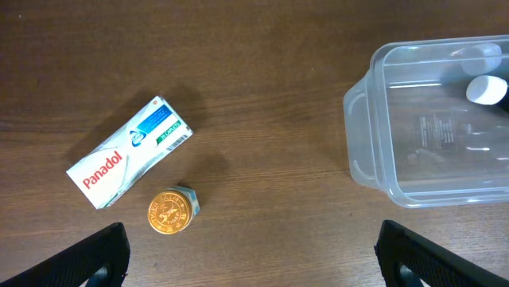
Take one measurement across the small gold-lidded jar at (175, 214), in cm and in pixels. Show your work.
True size ≈ 3.8 cm
Edge pixels: (166, 191), (181, 230)
Apparent size = √((181 − 166)² + (230 − 191)²) = 42 px
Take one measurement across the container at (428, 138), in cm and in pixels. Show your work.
True size ≈ 13.3 cm
Edge pixels: (424, 40), (434, 206)
Apparent size = √((434 − 424)² + (206 − 40)²) = 166 px
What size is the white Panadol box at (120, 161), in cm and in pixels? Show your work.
True size ≈ 12.0 cm
Edge pixels: (83, 192), (177, 114)
Apparent size = √((177 − 83)² + (192 − 114)²) = 122 px
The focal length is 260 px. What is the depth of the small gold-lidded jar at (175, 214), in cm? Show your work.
Depth = focal length × true size / apparent size = 260 × 3.8 / 42 = 23.5 cm
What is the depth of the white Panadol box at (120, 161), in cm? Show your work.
Depth = focal length × true size / apparent size = 260 × 12.0 / 122 = 25.6 cm
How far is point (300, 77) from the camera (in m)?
0.305
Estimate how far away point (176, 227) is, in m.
0.233
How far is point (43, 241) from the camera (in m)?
0.276
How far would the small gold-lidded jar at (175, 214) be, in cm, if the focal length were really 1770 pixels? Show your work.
Depth = focal length × true size / apparent size = 1770 × 3.8 / 42 = 160.1 cm
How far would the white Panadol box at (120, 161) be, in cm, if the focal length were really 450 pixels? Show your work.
Depth = focal length × true size / apparent size = 450 × 12.0 / 122 = 44.3 cm
